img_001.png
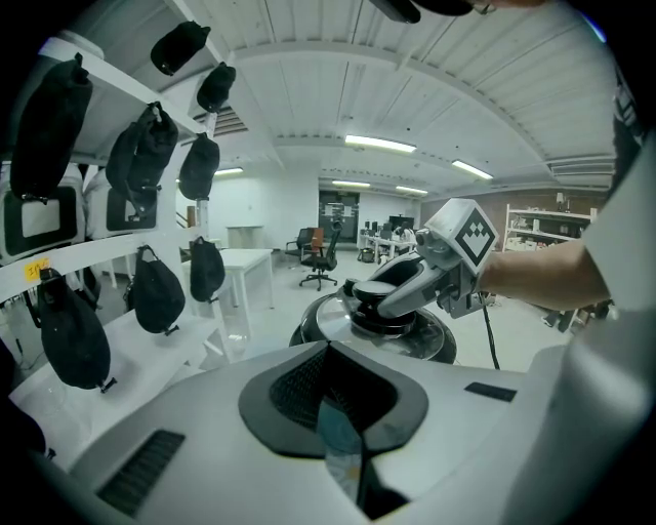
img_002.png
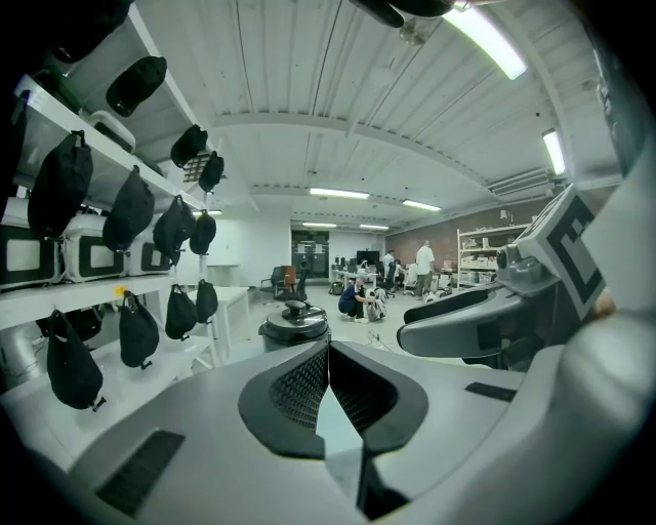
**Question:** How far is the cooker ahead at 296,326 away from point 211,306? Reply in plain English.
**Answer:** 25.8 inches

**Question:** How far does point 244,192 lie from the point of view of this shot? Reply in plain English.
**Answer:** It's roughly 123.9 inches from the lens.

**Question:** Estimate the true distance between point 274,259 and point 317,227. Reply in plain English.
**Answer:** About 68.2 inches, straight-line.

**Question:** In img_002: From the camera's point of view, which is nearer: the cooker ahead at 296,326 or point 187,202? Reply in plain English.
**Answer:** The cooker ahead at 296,326 is in front.

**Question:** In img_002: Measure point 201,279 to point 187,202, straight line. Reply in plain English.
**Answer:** ~17.7 inches

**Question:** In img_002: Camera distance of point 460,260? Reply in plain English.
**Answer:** Approximately 134.3 inches.

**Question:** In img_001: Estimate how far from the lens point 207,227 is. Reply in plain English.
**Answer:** I'd say 22.0 inches.

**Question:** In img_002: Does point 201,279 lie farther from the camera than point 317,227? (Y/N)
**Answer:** N

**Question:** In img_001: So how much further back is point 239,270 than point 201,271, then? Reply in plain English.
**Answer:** Point 239,270 is farther by 21.3 inches.

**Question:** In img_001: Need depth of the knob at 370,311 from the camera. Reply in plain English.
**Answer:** It's roughly 8.3 inches from the lens.

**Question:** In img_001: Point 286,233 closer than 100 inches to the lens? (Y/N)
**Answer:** N

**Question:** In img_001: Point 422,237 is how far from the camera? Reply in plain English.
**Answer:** It's about 8.0 inches away.

